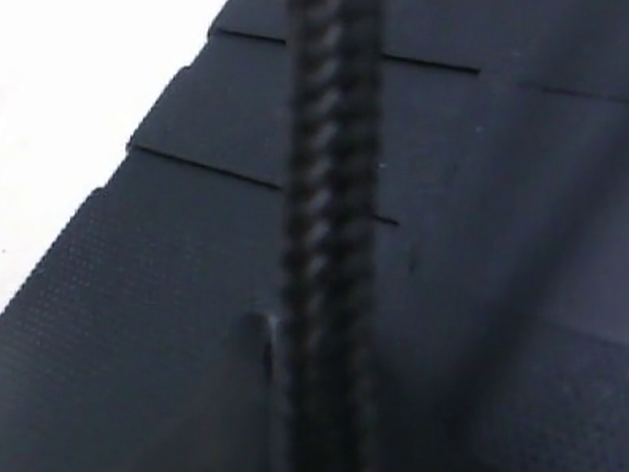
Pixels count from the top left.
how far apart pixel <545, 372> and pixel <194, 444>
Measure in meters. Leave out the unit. 0.066
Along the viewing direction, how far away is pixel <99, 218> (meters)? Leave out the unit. 0.173
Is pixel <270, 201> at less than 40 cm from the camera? yep
